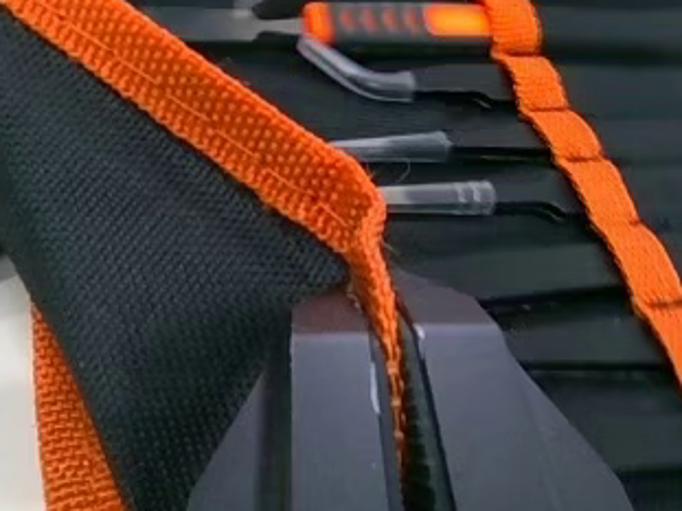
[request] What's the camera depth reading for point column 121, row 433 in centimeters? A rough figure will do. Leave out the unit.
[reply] 11
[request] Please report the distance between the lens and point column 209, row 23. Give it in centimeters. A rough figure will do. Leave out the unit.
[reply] 17
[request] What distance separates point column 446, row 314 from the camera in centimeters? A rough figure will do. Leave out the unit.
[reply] 8
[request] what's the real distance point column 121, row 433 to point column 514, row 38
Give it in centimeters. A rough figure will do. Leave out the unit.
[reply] 12
